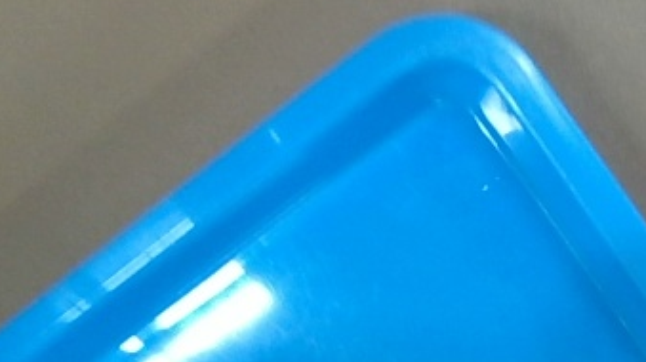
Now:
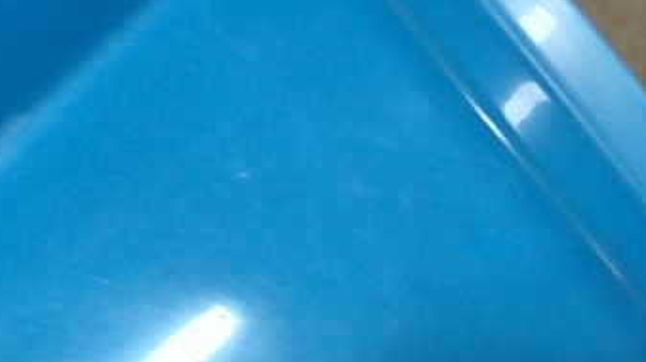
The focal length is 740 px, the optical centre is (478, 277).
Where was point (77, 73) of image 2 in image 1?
[303, 194]
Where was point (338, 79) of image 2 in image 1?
[474, 212]
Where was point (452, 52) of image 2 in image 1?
[550, 203]
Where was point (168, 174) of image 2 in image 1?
[359, 264]
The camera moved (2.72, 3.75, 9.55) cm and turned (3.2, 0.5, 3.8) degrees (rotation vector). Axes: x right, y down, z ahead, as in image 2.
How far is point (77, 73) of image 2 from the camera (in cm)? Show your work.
Match in image 1: (303, 194)
Lens distortion: small
Corrected for the turn = (303, 194) rotated by (-3.2, -0.5, -3.8) degrees = (293, 247)
Parallax in x = 293 - 77 = 216 px
Pixels from centre = 293 - 478 = -185 px
Depth = (focal length * move right - pixels from centre * move ahead) / parallax = (740 * 2.72 - (-185) * 9.55) / 216 = (2012.8 - (-1766.75)) / 216 = 3779.55 / 216 = 17.5 cm
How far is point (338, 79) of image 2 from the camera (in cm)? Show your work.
Match in image 1: (474, 212)
Lens distortion: small
Corrected for the turn = (474, 212) rotated by (-3.2, -0.5, -3.8) degrees = (465, 254)
Parallax in y = 254 - 79 = 175 px
Pixels from centre = 254 - 277 = -23 px
Depth = (focal length * move down - pixels from centre * move ahead) / parallax = (740 * 3.75 - (-23) * 9.55) / 175 = (2775 - (-219.65)) / 175 = 2994.65 / 175 = 17.1 cm
